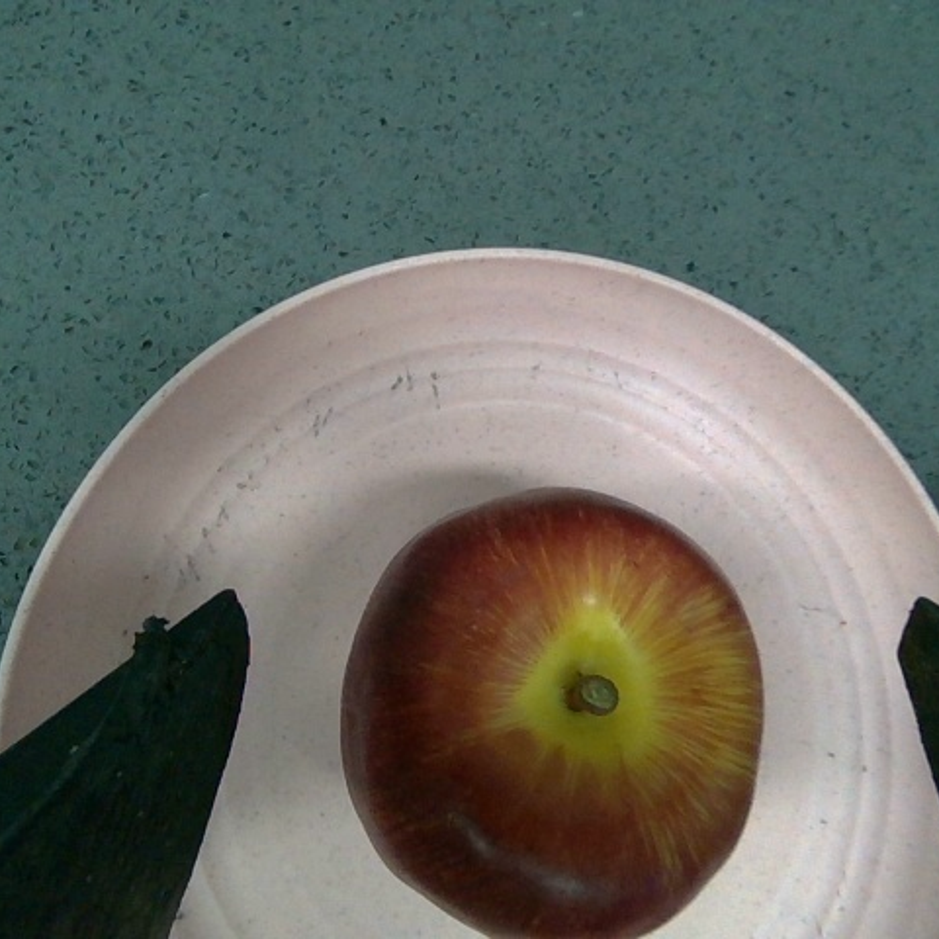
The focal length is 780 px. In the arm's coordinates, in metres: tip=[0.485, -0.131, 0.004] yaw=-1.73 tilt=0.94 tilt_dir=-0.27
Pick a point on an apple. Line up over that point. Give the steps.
Apple: at (554, 715)
Where the gripper would land: (534, 655)
Error right in the picture ≈ 0.003 m
Error up in the picture ≈ -0.009 m
Picture right, in the arm's axes = (cos(yaw), sin(yaw)) = (cos(-1.73), sin(-1.73)) = (-0.159, -0.987)
Picture up, in the arm's axes = (-sin(yaw), cos(yaw)) = (0.987, -0.159)
Move = error right × picture right + error up × picture up = 0.003 × (-0.159, -0.987) + (-0.009) × (0.987, -0.159) = (-0.009, -0.002) m
Target = tip + move = (0.485, -0.131) + (-0.009, -0.002) = (0.476, -0.133) m
Length of the move = √((-0.009)² + (-0.002)²) = 0.009 m
Already lined up (within 0.02 m)? 0.009 < 0.02, so yes
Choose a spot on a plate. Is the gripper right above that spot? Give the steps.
Plate: at (513, 372)
Where the gripper would land: (534, 655)
Error right in the picture ≈ 0.007 m, after correcting for the viewing angle (in raw pixels, the point is left of the landing spot)
Error up in the picture ≈ 0.085 m
Picture right, in the arm's axes = (cos(yaw), sin(yaw)) = (cos(-1.73), sin(-1.73)) = (-0.159, -0.987)
Picture up, in the arm's axes = (-sin(yaw), cos(yaw)) = (0.987, -0.159)
Move = error right × picture right + error up × picture up = 0.007 × (-0.159, -0.987) + 0.085 × (0.987, -0.159) = (0.083, -0.020) m
Target = tip + move = (0.485, -0.131) + (0.083, -0.020) = (0.568, -0.151) m
Length of the move = √(0.083² + (-0.020)²) = 0.085 m
Lined up (within 0.02 m)? 0.085 ≥ 0.02, so no
